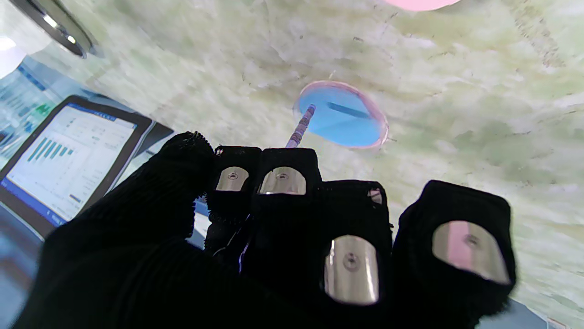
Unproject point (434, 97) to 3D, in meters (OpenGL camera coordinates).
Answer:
(0.098, 0.044, -0.167)

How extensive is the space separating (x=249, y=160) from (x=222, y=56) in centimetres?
19.2

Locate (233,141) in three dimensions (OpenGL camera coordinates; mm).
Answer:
(-99, 39, -446)

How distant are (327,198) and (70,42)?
0.563 meters

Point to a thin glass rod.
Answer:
(300, 129)

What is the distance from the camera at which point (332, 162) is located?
1.044 ft

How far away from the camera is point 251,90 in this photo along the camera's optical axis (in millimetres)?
274

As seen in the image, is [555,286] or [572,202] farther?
[555,286]

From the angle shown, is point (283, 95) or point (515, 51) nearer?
point (515, 51)

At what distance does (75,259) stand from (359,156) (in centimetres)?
25.6

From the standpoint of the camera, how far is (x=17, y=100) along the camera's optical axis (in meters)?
0.791

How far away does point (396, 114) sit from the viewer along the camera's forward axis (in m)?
0.197

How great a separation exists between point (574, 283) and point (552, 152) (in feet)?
0.745

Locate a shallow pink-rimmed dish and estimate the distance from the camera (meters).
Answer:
(340, 114), 0.228 meters

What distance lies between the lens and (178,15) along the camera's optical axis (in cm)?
23.2

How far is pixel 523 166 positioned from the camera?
175 millimetres

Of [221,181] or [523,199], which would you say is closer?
[221,181]

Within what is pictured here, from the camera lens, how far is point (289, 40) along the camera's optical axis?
190mm

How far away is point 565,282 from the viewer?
0.273m
